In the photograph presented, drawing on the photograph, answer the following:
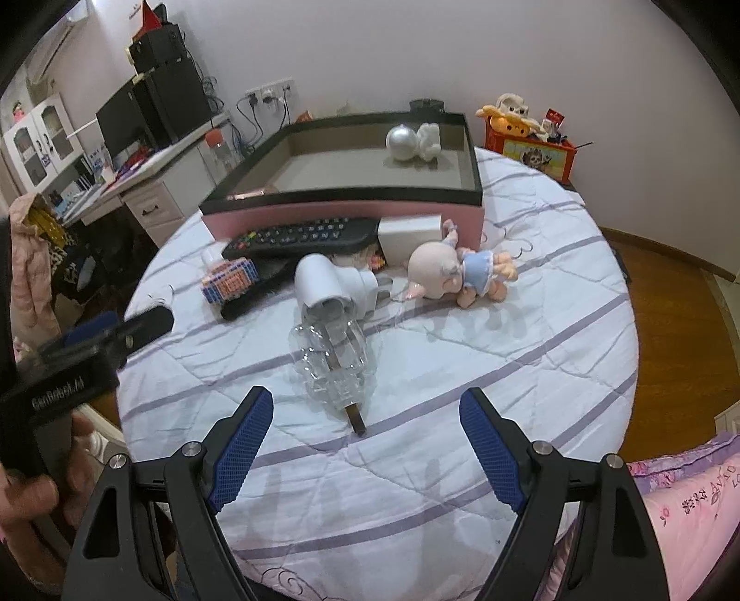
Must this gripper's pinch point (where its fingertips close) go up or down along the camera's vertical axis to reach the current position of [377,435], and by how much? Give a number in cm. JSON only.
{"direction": "down", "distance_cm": 3.2}

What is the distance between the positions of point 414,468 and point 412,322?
0.321ft

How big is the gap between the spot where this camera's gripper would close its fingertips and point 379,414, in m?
0.040

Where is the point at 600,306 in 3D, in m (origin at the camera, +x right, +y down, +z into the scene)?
(0.193, -0.009, 0.174)

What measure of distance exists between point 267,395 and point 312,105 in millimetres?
1266

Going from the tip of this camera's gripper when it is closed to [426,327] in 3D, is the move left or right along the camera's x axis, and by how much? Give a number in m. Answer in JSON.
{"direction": "right", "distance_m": 0.042}

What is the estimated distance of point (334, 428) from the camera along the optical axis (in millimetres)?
161

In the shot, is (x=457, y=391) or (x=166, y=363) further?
(x=166, y=363)

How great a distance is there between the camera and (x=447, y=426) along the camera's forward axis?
0.496ft

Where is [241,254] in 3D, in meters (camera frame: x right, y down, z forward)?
(-0.110, -0.056, 0.236)

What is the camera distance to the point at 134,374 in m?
0.207

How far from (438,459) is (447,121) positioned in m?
0.401

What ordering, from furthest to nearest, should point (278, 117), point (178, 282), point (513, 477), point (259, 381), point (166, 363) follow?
point (278, 117)
point (178, 282)
point (166, 363)
point (259, 381)
point (513, 477)

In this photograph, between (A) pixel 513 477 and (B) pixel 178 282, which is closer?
(A) pixel 513 477

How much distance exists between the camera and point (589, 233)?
22.0cm

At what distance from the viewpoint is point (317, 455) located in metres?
0.152

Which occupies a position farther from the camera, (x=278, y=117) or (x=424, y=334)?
(x=278, y=117)

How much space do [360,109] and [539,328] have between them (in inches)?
45.85

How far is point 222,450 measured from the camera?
0.234ft

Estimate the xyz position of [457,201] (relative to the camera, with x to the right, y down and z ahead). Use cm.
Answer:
(7.1, -8.7, 19.6)

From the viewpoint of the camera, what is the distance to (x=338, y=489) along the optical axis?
0.454 feet

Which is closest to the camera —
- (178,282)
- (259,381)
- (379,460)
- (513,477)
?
(513,477)

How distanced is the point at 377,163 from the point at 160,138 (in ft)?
3.575

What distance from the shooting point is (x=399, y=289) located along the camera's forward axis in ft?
0.711

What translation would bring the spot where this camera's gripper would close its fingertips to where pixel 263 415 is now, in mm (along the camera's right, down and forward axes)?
(-40, 2, -27)

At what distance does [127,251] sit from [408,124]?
1.747 metres

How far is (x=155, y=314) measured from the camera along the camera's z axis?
0.128 meters
